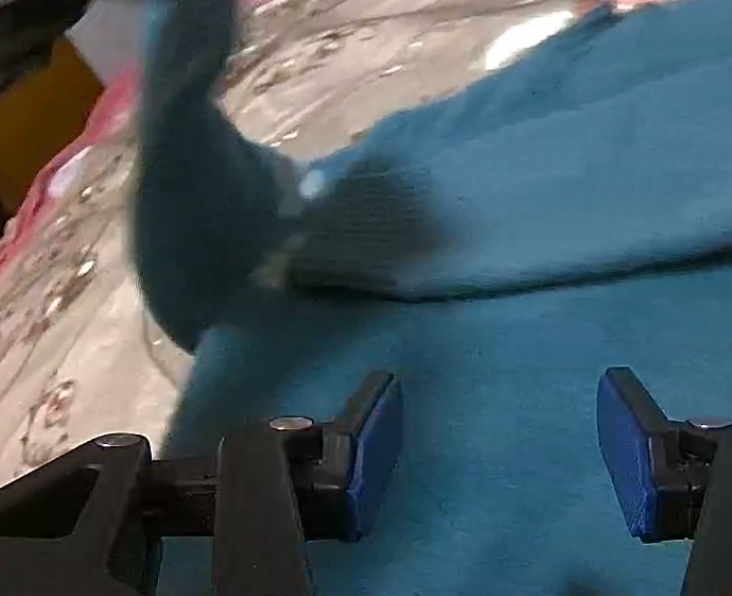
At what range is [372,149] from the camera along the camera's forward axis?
0.443 metres

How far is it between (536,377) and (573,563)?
0.071 m

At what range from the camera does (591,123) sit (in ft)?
1.126

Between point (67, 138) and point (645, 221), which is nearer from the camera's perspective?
point (645, 221)

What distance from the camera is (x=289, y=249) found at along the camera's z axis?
37.9 centimetres

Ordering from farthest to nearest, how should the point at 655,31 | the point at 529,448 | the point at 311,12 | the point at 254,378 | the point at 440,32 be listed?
the point at 311,12 > the point at 440,32 > the point at 655,31 > the point at 254,378 > the point at 529,448

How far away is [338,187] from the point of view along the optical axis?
1.369 ft

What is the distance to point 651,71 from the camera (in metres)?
0.355

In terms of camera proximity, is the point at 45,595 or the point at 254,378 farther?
the point at 254,378

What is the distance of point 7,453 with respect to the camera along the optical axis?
47.1 cm

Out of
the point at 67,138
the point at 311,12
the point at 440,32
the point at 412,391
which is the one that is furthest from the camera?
the point at 67,138

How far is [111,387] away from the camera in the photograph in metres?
0.444

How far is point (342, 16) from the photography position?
70.2cm

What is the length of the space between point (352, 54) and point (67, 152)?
23.45 inches

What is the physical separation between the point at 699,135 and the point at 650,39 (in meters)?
0.108

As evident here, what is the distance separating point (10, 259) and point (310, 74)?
0.456 m

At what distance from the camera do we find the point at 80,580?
0.066 m

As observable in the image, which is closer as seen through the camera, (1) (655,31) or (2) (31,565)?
(2) (31,565)

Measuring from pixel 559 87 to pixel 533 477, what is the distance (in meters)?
0.237

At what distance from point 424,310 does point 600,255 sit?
0.076 m

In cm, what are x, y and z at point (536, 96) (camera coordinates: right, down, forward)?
(8.8, -10.5, 39.7)

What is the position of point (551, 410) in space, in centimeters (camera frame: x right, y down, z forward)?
(5.7, 3.6, 24.1)

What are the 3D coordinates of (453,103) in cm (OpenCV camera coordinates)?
(4.8, -10.9, 43.6)
